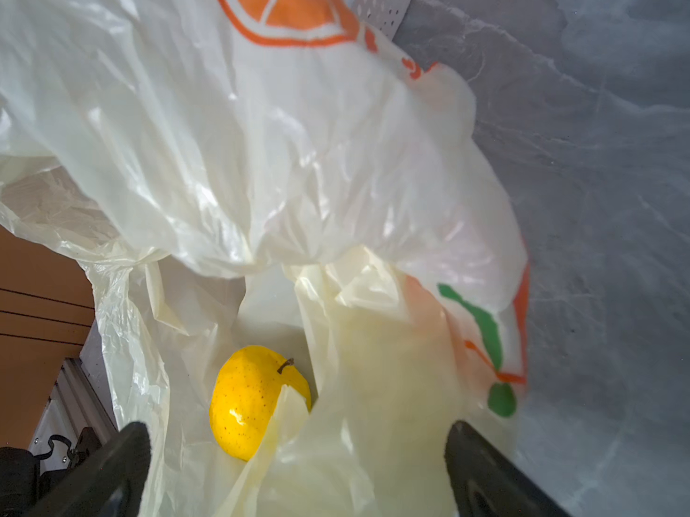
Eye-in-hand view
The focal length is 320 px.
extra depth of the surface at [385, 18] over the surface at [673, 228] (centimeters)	11.3
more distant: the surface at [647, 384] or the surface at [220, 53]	surface at [647, 384]
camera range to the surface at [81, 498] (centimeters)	6.0
